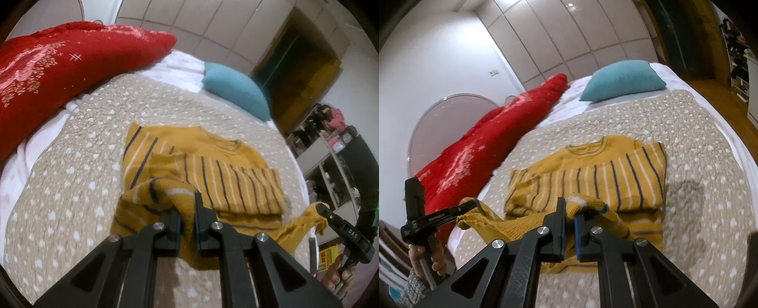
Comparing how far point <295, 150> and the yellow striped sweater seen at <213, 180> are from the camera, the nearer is the yellow striped sweater seen at <213, 180>.
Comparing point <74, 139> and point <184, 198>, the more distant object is point <74, 139>.
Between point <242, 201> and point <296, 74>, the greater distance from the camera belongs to point <296, 74>.
